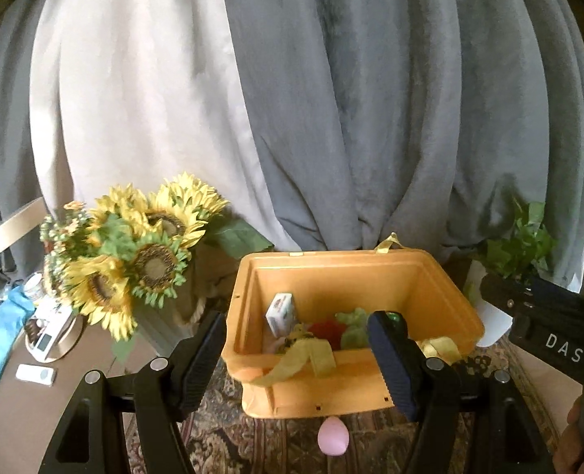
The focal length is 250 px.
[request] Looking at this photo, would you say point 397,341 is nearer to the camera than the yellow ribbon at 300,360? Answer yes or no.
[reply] yes
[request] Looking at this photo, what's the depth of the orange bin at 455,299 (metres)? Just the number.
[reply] 0.268
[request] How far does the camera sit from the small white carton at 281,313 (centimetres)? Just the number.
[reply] 34.1
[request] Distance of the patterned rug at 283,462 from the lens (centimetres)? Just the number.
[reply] 20.9
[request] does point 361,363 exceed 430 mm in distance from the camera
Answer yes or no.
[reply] no
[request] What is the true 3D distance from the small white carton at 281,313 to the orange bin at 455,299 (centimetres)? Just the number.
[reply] 24.0
